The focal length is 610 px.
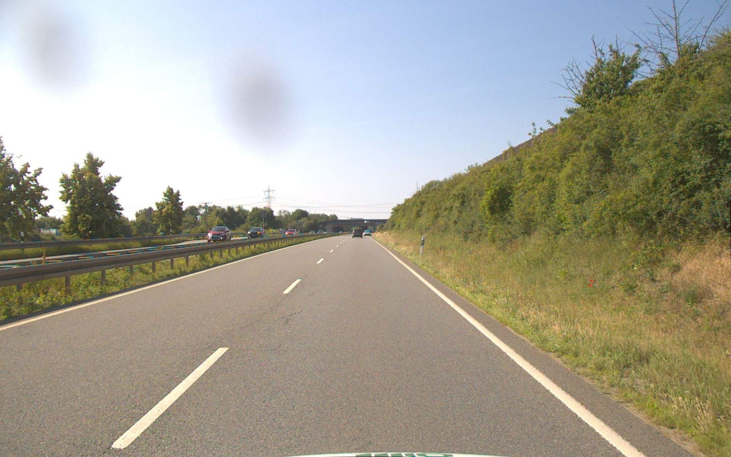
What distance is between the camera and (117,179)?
5331cm

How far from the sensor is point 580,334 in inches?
311

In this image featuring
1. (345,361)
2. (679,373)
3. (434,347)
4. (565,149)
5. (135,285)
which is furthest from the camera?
(565,149)

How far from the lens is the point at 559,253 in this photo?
18747 millimetres

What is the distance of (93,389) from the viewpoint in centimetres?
569

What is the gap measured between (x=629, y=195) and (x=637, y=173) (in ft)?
7.59

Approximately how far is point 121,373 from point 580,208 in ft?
50.9

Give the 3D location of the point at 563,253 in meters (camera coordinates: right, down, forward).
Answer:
(5.73, 0.81, 18.31)

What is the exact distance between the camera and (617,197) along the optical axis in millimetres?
14099

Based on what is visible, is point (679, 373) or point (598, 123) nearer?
point (679, 373)

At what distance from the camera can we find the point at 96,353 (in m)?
7.37

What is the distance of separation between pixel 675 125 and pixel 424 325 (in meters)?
7.54

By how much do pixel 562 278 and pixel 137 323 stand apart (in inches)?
419

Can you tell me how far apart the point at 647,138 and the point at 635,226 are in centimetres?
206

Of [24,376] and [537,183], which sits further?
[537,183]

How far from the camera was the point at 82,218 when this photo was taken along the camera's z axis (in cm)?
5073

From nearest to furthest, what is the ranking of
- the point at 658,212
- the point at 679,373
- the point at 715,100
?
the point at 679,373
the point at 715,100
the point at 658,212

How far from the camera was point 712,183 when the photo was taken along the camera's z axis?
12760 mm

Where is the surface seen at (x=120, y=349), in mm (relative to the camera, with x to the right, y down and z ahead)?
(-3093, 1460, 7584)

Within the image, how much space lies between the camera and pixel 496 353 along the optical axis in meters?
7.43

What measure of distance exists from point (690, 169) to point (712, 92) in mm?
1784

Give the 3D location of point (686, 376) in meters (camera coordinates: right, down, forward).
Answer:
(3.13, 1.43, 6.11)

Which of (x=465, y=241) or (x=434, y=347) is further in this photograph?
(x=465, y=241)
